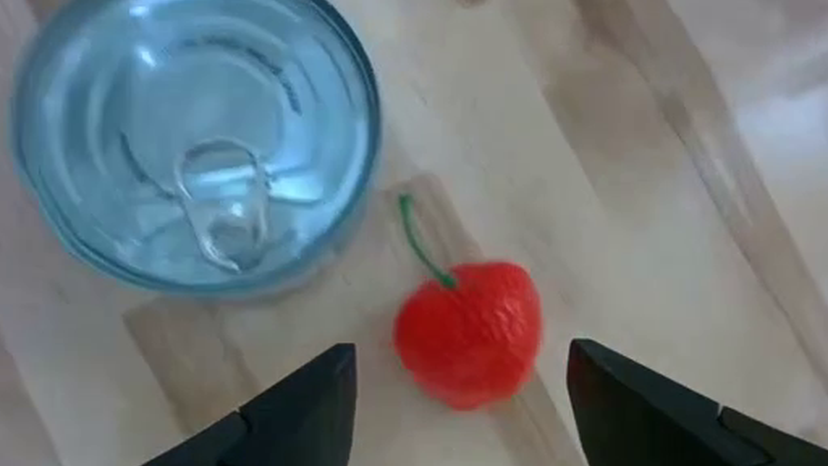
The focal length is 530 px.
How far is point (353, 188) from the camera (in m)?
0.129
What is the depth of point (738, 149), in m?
0.177
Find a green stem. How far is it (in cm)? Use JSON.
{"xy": [416, 245], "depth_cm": 16.0}
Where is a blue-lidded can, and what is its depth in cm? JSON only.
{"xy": [198, 148], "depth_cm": 12.5}
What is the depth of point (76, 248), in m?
0.118
